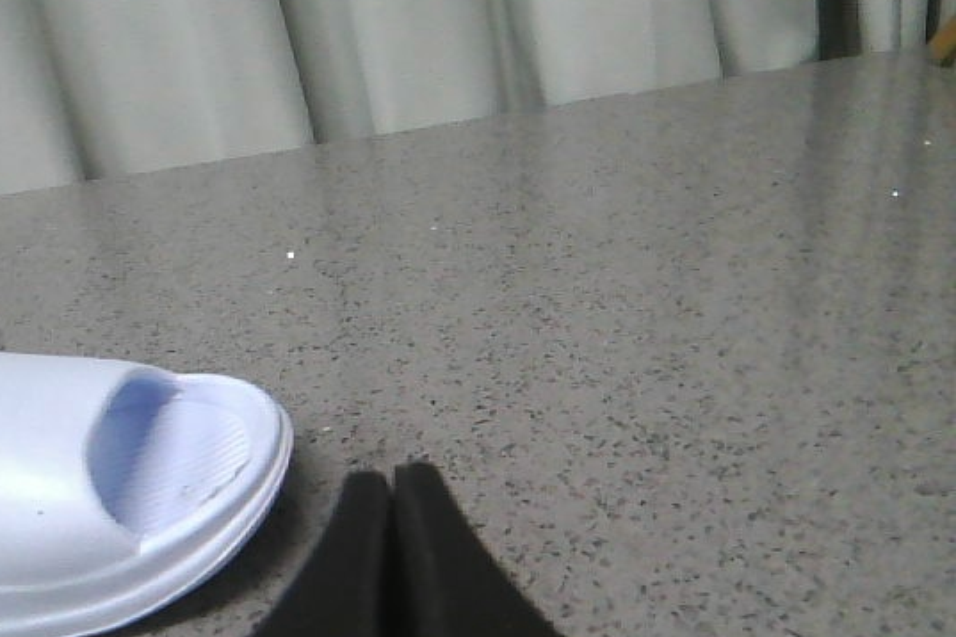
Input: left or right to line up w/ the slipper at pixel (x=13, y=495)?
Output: left
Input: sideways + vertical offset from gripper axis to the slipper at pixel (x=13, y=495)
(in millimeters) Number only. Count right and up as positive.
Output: (-92, -50)
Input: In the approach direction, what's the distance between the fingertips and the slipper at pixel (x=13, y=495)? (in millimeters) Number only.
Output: 87
